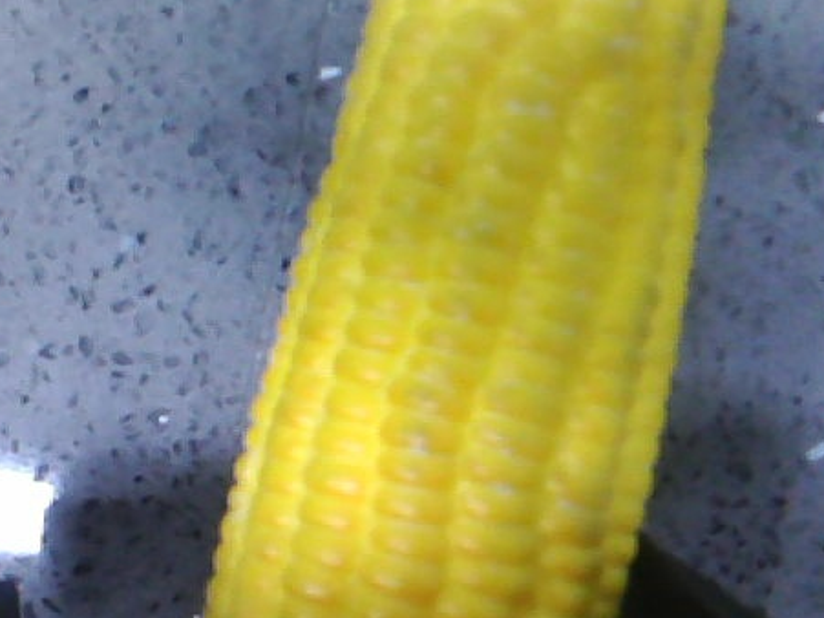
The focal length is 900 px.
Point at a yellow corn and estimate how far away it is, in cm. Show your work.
Pixel: (441, 492)
Endpoints: (274, 354), (657, 442)
Size in pixels = sqrt((657 - 274)**2 + (442 - 354)**2) = 393 px
Real size ~ 4.5 cm
Depth = focal length * real size / size in pixels = 900 * 4.5 / 393 = 10.3 cm
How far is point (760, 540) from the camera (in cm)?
14.1
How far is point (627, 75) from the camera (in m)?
0.098
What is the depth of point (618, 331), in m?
0.098
